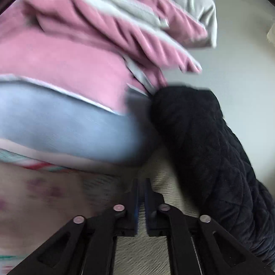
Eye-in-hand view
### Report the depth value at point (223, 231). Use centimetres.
I'd say 4.5 centimetres.

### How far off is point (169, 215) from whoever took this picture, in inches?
The depth is 2.6 inches.

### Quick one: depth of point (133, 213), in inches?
Roughly 2.8 inches.

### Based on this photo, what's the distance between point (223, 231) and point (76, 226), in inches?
Looks like 3.2 inches.

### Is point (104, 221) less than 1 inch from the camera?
No.

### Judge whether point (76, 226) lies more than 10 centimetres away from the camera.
No.

